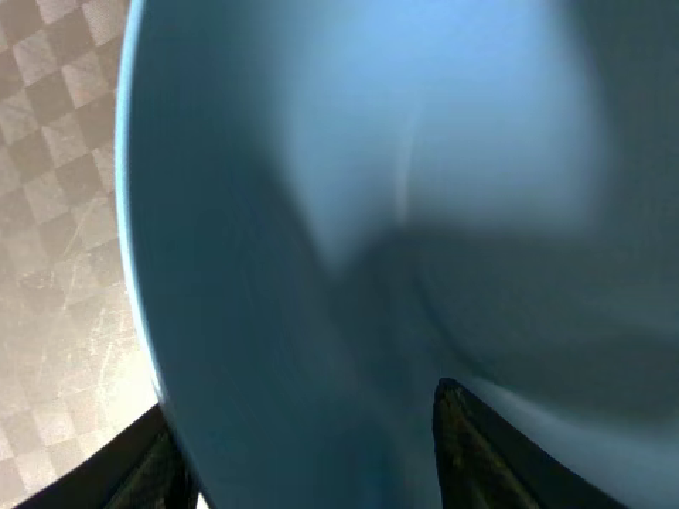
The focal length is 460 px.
Q: Of the point at (466, 373) and the point at (130, 191), which one is farther from the camera?
A: The point at (466, 373).
Q: Which has the larger depth value, the point at (260, 273) or the point at (85, 443)?
A: The point at (85, 443).
Q: Please tell me the depth of the point at (572, 296) as seen from the camera. Roughly is fine.
A: ~10 centimeters.
Q: What's the as-the-crow-flies distance from the point at (466, 373) to the point at (3, 444)? Roughly is fine.
A: ~14 centimeters.
Q: I'm trying to tell which is farther from the camera, the point at (3, 444) or the point at (316, 211).
A: The point at (3, 444).
